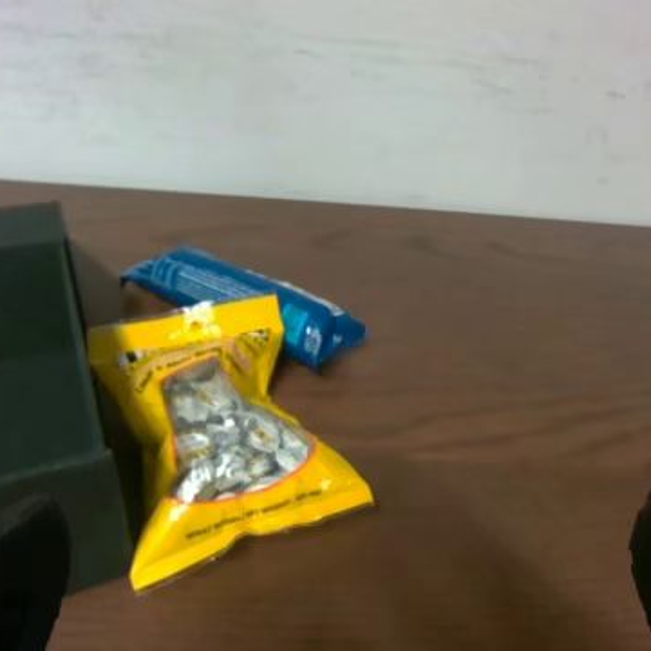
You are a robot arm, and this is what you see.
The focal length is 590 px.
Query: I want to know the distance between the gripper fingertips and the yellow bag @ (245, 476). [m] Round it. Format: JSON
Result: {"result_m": 0.18}
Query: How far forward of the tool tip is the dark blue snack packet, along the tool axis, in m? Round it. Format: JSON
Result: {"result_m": 0.31}
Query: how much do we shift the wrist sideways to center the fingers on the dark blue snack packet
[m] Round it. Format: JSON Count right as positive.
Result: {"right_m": -0.11}
